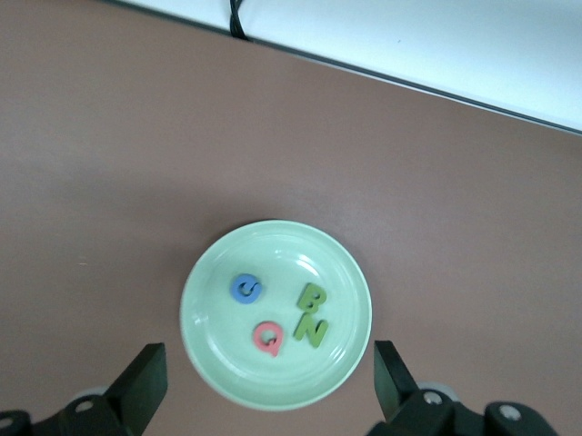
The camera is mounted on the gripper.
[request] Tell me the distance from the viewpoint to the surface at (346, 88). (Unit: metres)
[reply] 0.395 metres.
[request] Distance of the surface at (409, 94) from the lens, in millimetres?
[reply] 396 millimetres.
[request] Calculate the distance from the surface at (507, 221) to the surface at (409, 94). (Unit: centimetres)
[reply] 18.3 centimetres.
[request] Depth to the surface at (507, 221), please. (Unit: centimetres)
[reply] 39.7 centimetres.
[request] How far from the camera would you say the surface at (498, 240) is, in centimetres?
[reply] 39.7 centimetres.
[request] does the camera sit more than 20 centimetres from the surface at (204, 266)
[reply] Yes.
